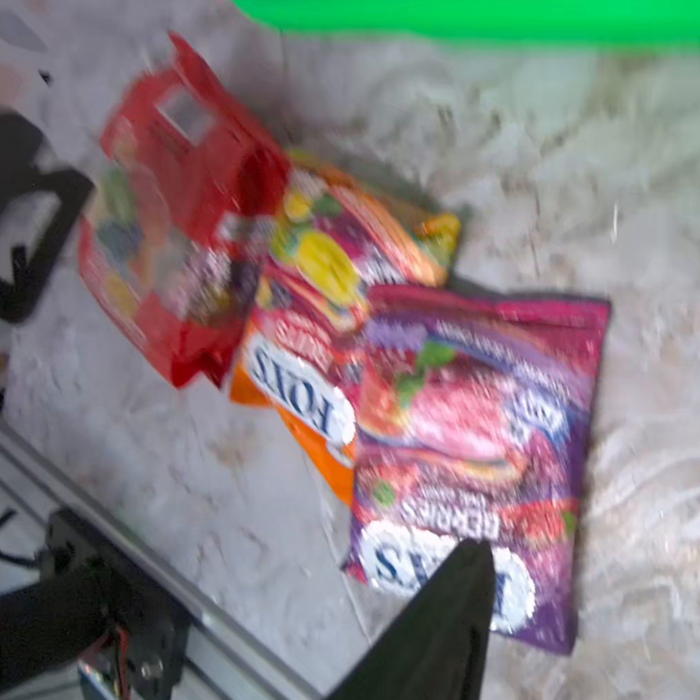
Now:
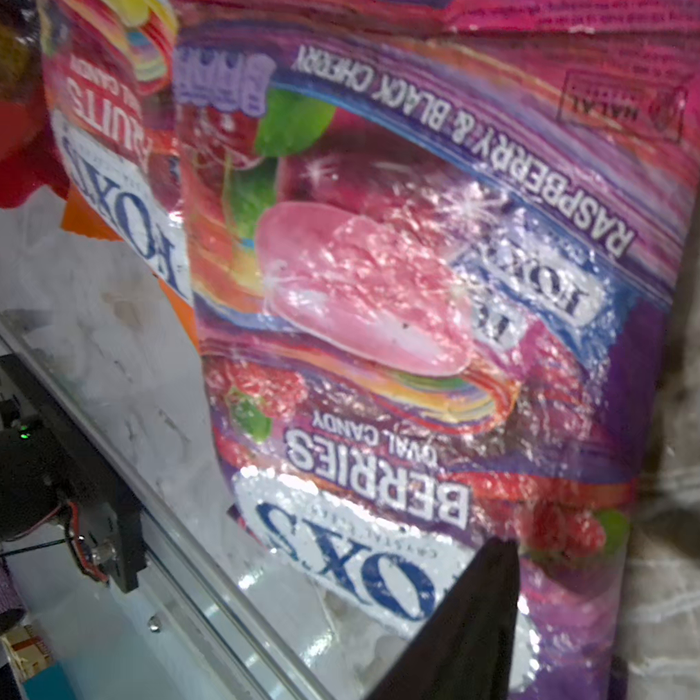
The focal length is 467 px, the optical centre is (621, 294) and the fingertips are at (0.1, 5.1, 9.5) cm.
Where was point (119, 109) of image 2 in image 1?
[312, 339]
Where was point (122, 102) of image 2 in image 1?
[317, 336]
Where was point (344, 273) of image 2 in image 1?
[453, 416]
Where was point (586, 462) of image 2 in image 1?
[559, 493]
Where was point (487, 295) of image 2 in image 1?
[515, 421]
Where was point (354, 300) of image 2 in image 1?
[456, 428]
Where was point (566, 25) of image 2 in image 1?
[546, 319]
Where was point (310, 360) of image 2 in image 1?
[425, 459]
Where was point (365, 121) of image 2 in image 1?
[469, 354]
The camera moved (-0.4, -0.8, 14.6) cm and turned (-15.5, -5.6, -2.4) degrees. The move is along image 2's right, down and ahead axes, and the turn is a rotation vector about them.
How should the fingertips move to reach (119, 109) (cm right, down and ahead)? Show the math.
Match in image 1: (312, 339)
Lens distortion: small
Without the rotation = (312, 339) rotated by (15.5, 5.6, 2.4) degrees = (371, 201)
Disparity in x = 371 - 119 = 252 px
Pixels from centre = 371 - 621 = -250 px
Depth = (focal length * move right - pixels from centre * move ahead) / disparity = (467 * (-0.4) - (-250) * 14.6) / 252 = (-186.8 - (-3650)) / 252 = 3463.2 / 252 = 13.7 cm
Right of the camera: about -14.8 cm
Down from the camera: about -5.1 cm
From the fingertips = (right, down, depth) - fingertips = (-14.8, -5.1, 13.7) - (0.1, 5.1, 9.5) = (-14.9, -10.2, 4.2) cm
If I closed now, would that point be between the fingertips? no
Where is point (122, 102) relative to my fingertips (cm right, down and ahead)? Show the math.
Match in image 1: (317, 336)
Lens distortion: small
Without the rotation = (317, 336) rotated by (15.5, 5.6, 2.4) degrees = (376, 198)
Disparity in x = 376 - 122 = 254 px
Pixels from centre = 376 - 621 = -245 px
Depth = (focal length * move right - pixels from centre * move ahead) / disparity = (467 * (-0.4) - (-245) * 14.6) / 254 = (-186.8 - (-3577)) / 254 = 3390.2 / 254 = 13.3 cm
Right of the camera: about -14.3 cm
Down from the camera: about -5.1 cm
From the fingertips = (right, down, depth) - fingertips = (-14.3, -5.1, 13.3) - (0.1, 5.1, 9.5) = (-14.4, -10.2, 3.8) cm
If I closed now, would that point be between the fingertips? no
